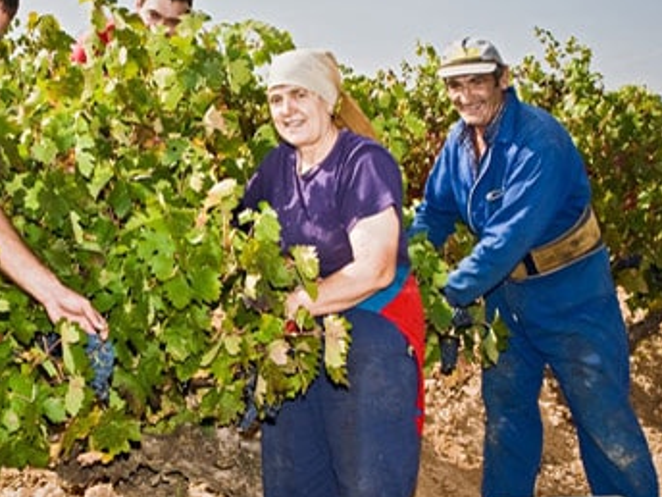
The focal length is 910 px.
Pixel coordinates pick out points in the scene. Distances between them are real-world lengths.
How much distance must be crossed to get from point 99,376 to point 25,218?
66 centimetres

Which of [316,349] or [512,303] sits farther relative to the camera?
[512,303]

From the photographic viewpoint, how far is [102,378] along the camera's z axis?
262cm

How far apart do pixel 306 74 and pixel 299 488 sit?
4.75 ft

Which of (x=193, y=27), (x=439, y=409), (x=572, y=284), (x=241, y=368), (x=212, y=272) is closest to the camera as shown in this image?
(x=212, y=272)

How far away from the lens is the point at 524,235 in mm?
3904

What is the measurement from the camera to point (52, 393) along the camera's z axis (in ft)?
8.60

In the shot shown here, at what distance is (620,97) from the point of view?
8311mm

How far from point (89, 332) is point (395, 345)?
1.02 metres

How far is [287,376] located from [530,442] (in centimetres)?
214

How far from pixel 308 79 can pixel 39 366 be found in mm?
1265

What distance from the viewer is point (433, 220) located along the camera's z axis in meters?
4.48

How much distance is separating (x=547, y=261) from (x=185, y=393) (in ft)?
5.97

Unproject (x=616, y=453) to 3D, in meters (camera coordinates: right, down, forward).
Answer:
(1.23, 0.89, 4.34)

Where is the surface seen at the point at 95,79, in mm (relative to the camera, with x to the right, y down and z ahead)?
(-896, -643, 3357)

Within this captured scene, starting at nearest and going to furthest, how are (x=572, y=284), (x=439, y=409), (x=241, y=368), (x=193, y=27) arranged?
(x=241, y=368) → (x=193, y=27) → (x=572, y=284) → (x=439, y=409)

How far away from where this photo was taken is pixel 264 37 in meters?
3.82

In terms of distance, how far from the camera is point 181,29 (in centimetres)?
358

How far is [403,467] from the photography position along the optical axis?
3.09 m

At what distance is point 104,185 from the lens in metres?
2.99

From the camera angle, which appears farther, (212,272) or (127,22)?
(127,22)

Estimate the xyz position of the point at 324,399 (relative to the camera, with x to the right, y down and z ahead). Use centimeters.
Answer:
(-3, 51, 317)

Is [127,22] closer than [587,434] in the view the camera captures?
Yes
